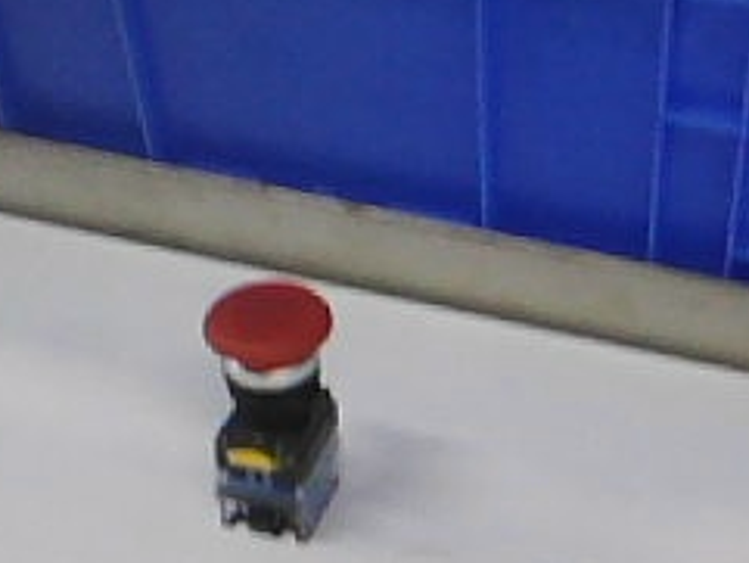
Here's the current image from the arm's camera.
the button width (real) (centimetres): 3.5
the button len (centimetres): 8.4
the button depth estimate (centimetres): 46.4
